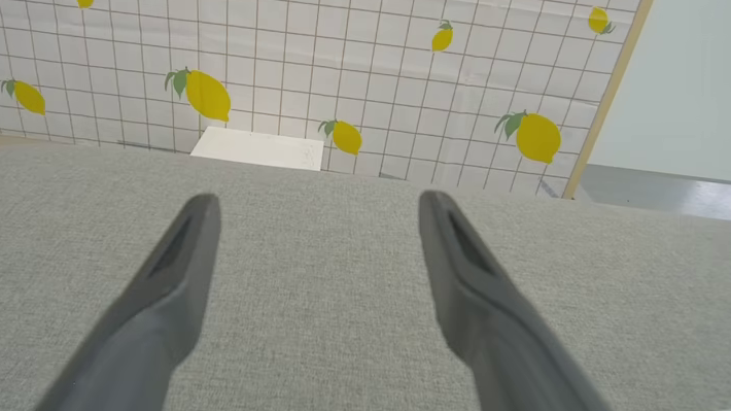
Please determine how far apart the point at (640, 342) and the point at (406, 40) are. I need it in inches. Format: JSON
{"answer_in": 24.8}
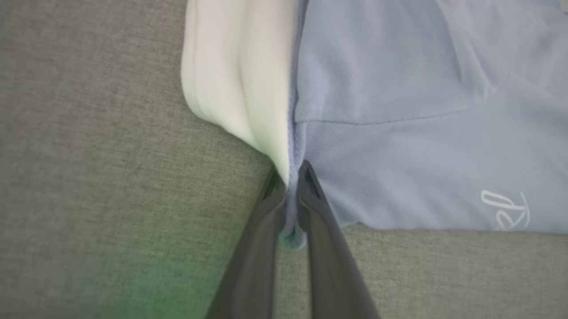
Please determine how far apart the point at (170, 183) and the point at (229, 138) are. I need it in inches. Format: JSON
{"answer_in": 1.2}
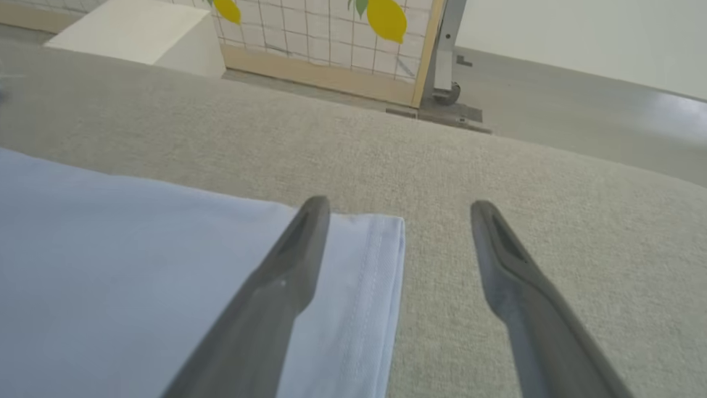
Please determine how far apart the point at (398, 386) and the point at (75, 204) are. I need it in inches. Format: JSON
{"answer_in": 7.6}
